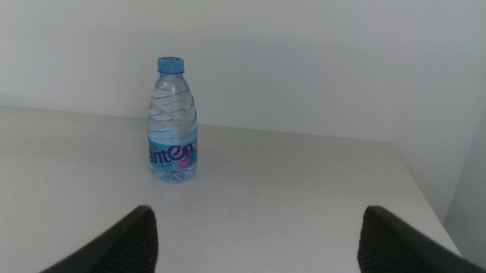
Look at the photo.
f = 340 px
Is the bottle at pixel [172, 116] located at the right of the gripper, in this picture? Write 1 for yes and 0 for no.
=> 0
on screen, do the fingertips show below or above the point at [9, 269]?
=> The fingertips appear above the point at [9, 269] in the photo.
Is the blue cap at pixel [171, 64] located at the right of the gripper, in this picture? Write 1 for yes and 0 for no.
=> 0
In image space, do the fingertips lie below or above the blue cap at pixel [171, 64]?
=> The fingertips appear below the blue cap at pixel [171, 64] in the frame.
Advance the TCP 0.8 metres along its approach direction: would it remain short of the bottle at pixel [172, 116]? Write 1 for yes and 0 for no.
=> 0
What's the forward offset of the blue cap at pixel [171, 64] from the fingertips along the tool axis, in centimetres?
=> 33 centimetres from the fingertips.
